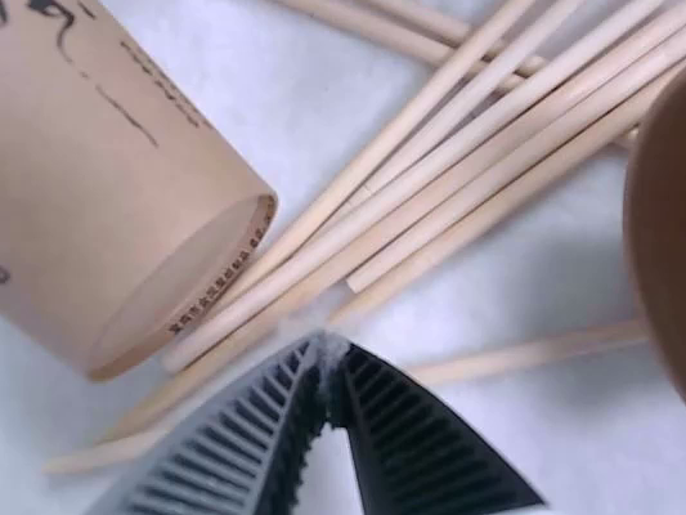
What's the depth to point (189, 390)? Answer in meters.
~0.142 m.

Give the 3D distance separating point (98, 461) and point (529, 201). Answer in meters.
~0.120 m.

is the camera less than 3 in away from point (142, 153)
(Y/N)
N.

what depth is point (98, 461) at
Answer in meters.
~0.142 m.

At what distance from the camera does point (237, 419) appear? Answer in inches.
~3.8 in.

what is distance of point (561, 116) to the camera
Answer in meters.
~0.131 m.

